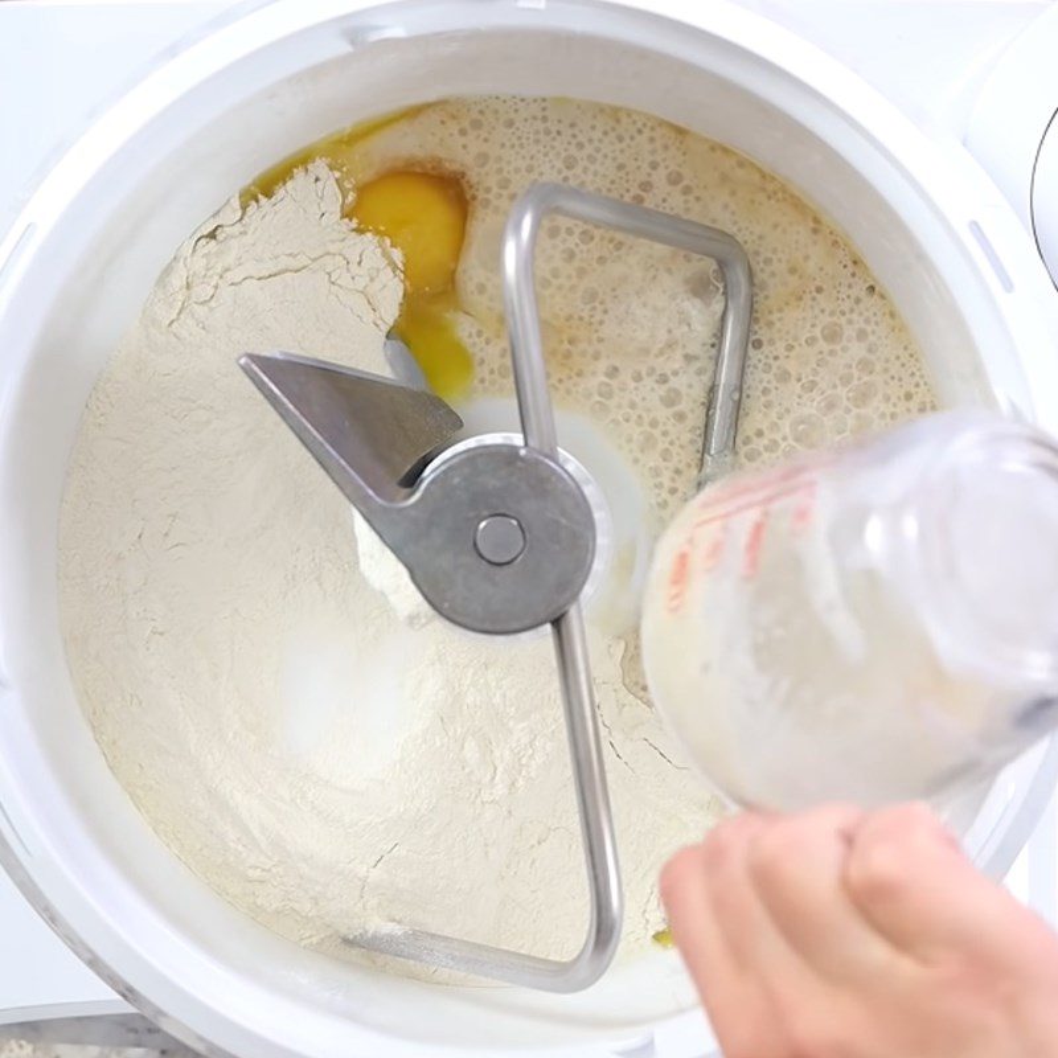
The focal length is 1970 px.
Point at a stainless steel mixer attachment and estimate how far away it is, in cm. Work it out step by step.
Location: (504, 528)
Edge pixels: (504, 977), (517, 204)
Span in pixels = √((517 - 504)² + (977 - 204)²) = 773 px
Real span ≈ 20.1 cm
Depth = focal length · real span / span in pixels = 1970 · 20.1 / 773 = 51.2 cm
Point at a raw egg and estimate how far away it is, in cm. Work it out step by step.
Location: (426, 266)
Edge pixels: (405, 171), (450, 396)
Span in pixels = √((450 - 405)² + (396 - 171)²) = 229 px
Real span ≈ 6.9 cm
Depth = focal length · real span / span in pixels = 1970 · 6.9 / 229 = 59.4 cm
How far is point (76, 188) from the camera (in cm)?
51.5
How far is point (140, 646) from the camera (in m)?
0.576
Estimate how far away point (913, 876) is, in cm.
37.7
